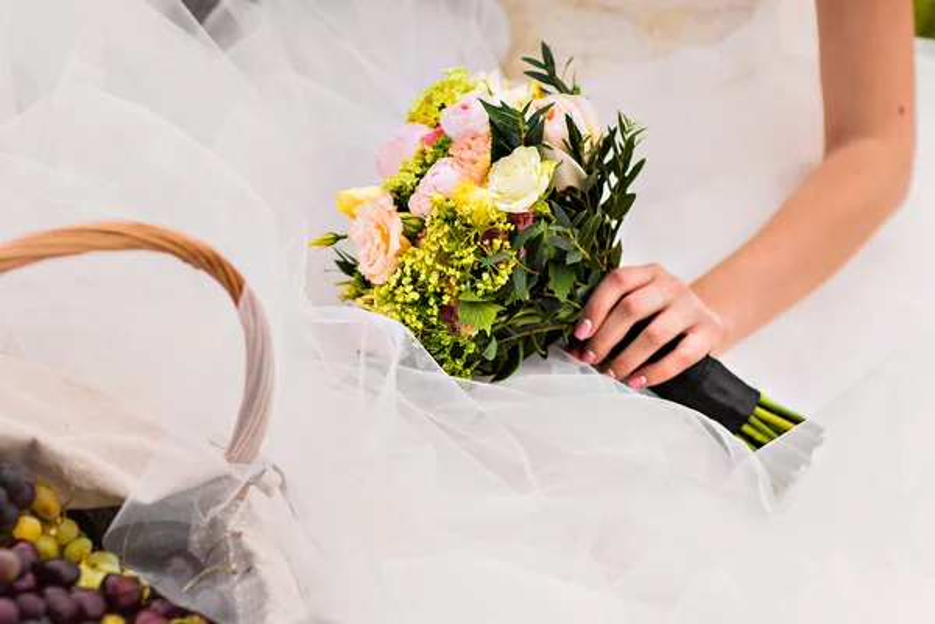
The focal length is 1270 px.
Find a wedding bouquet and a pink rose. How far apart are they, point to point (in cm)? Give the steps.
Wedding bouquet: at (513, 231), depth ~ 91.7 cm
Pink rose: at (377, 239), depth ~ 91.4 cm
Gap across the image ~ 9.8 cm
Depth gap = 91.7 - 91.4 = 0.3 cm
Distance = sqrt(gap across the image**2 + depth gap**2) = sqrt(9.8**2 + 0.3**2) = 9.8 cm
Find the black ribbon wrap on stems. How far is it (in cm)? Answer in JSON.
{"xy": [702, 386], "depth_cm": 102.7}
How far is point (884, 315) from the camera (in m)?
1.149
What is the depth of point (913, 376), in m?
1.006
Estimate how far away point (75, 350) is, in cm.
88.8
